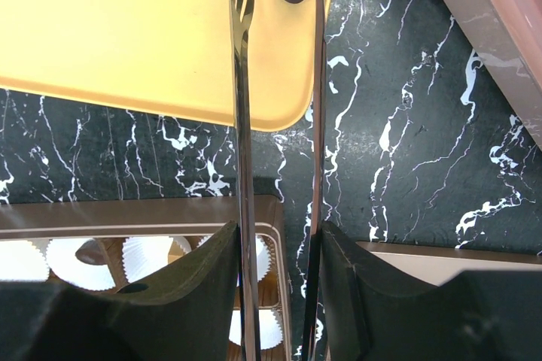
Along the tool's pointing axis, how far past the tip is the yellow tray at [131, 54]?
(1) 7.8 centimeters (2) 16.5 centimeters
2

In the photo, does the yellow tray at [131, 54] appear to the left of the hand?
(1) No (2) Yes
2

